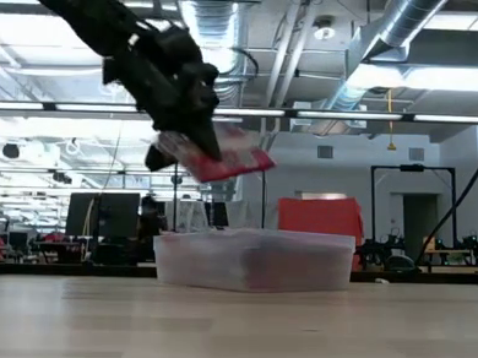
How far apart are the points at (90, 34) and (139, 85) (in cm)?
9.8
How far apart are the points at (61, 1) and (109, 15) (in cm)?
6.2
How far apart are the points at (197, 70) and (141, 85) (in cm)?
10.4
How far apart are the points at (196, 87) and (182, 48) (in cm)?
11.6
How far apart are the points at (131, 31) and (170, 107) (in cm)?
11.8
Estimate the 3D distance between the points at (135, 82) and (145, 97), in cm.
2.5
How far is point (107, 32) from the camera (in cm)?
54.1
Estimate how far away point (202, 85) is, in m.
0.598
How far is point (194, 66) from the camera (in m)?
0.492
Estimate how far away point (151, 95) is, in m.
0.555
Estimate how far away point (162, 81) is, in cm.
55.8
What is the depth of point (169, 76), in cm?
57.8
